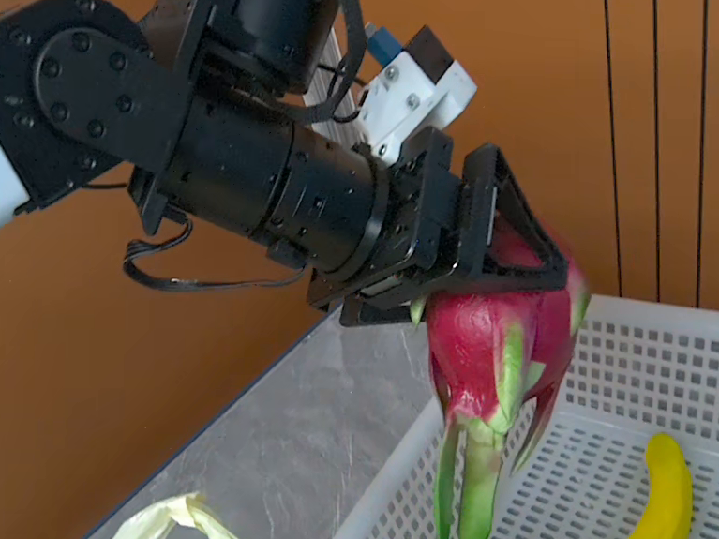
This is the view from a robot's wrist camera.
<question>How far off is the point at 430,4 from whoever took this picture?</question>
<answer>I'd say 67.1 cm.</answer>
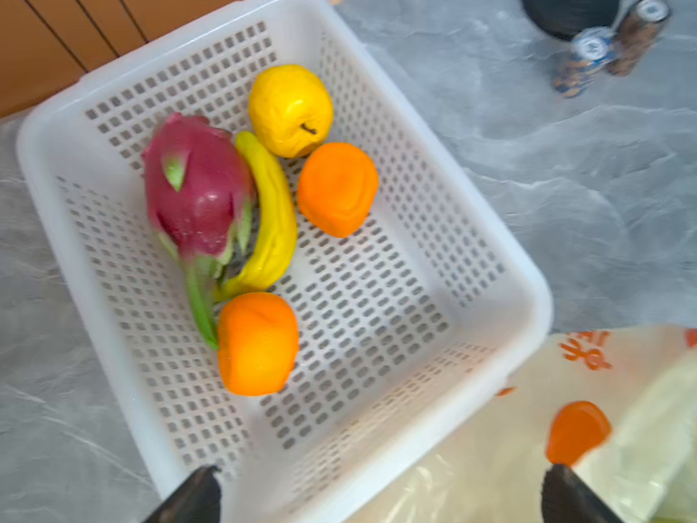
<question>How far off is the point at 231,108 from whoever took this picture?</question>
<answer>I'd say 40.0 cm.</answer>
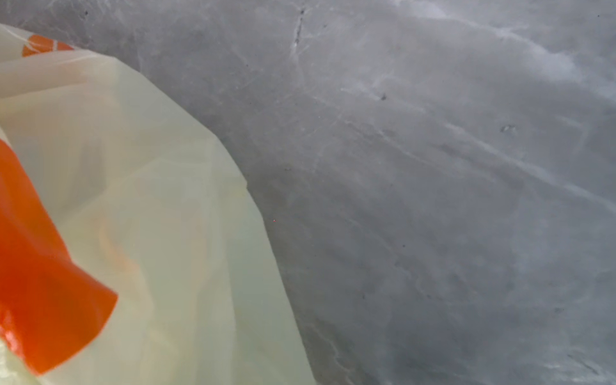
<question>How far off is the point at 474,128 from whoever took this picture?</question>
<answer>I'd say 15.2 cm.</answer>
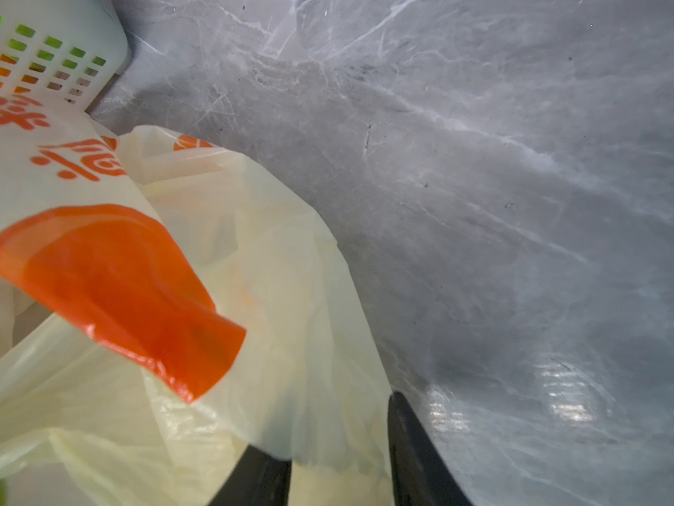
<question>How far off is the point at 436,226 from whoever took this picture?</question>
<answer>I'd say 14.1 cm.</answer>
